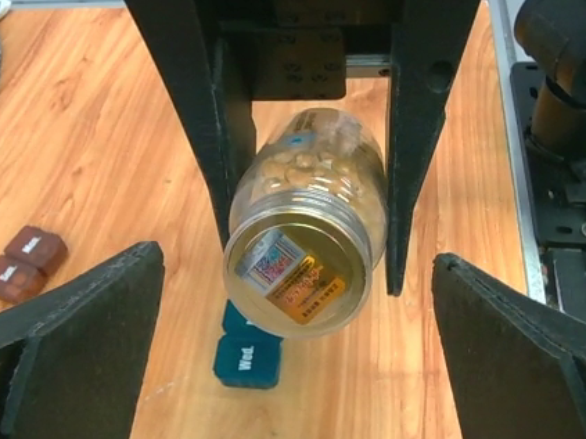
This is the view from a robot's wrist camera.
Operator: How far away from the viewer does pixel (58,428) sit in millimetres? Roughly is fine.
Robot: 90 millimeters
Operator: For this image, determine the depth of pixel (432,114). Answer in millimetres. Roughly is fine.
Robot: 160 millimeters
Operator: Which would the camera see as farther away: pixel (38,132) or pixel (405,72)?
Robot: pixel (38,132)
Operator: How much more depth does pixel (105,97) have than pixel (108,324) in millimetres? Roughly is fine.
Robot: 427 millimeters
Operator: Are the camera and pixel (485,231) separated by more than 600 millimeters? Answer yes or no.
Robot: no
